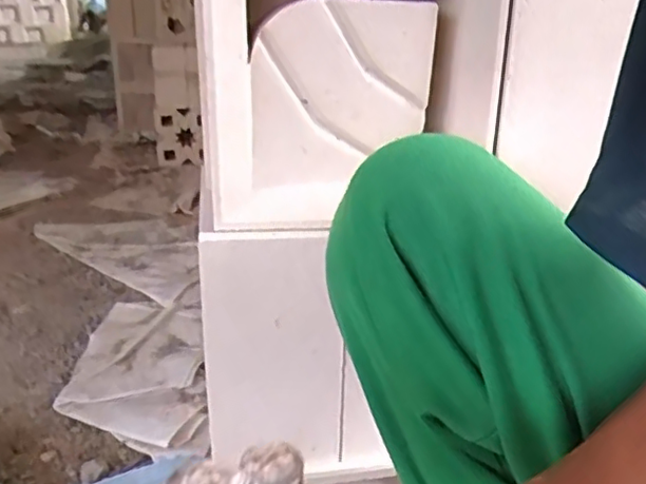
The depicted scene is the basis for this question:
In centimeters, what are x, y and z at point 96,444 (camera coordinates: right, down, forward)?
(-29.4, 26.7, 88.9)

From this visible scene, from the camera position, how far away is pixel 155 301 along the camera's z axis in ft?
4.219

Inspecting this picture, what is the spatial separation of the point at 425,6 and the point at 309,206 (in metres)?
0.159

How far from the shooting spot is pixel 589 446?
279 mm

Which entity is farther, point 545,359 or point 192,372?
point 192,372

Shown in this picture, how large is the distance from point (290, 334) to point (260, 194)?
4.08 inches

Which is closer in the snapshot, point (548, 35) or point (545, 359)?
point (545, 359)

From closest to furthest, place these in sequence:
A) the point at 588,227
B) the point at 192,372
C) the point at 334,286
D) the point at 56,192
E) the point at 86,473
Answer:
the point at 588,227, the point at 334,286, the point at 86,473, the point at 192,372, the point at 56,192

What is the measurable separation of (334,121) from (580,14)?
18.7 cm

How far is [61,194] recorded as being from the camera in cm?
186.4

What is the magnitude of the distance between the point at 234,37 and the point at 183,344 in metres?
0.765

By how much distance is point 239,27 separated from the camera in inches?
17.54

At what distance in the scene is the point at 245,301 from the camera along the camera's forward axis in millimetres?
464

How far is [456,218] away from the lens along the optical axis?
348mm

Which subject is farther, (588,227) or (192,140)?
(192,140)

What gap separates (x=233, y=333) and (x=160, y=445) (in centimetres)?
44.4

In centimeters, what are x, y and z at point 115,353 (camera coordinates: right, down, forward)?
(-33.3, 18.2, 109.9)

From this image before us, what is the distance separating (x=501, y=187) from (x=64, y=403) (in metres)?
0.790

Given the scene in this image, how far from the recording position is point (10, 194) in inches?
71.25

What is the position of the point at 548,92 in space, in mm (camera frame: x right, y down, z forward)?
(163, -109, 461)

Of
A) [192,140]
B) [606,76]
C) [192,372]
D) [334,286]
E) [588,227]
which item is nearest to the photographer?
[588,227]

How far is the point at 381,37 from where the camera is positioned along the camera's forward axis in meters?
0.452

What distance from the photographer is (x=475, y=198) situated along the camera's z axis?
13.93 inches
